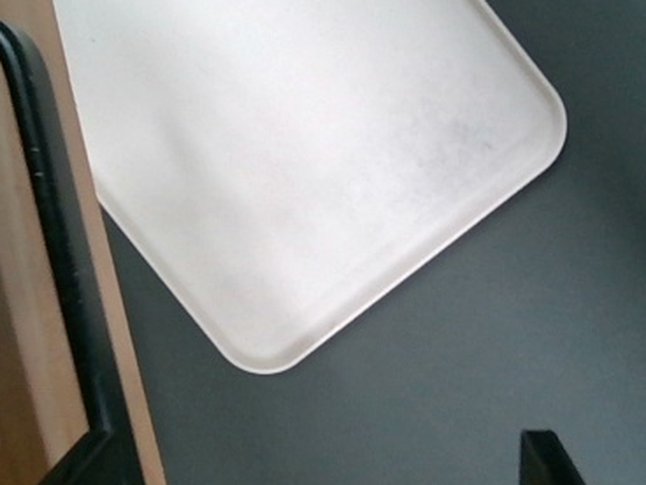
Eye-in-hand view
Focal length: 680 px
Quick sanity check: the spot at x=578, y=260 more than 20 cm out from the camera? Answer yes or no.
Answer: yes
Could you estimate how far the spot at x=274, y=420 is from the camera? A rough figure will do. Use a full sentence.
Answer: In camera coordinates, the spot at x=274, y=420 has a depth of 47 cm.
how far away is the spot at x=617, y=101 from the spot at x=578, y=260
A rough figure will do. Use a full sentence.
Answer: Going straight from the spot at x=578, y=260 to the spot at x=617, y=101 covers 11 cm.
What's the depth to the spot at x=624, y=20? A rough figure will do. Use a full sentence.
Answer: The range from the camera to the spot at x=624, y=20 is 42 cm.
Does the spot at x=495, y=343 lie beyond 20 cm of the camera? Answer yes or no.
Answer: yes
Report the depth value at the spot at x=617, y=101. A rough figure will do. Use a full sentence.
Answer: Relative to the camera, the spot at x=617, y=101 sits at a depth of 42 cm.
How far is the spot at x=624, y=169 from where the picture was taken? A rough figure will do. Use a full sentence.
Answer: The spot at x=624, y=169 is at a depth of 43 cm.
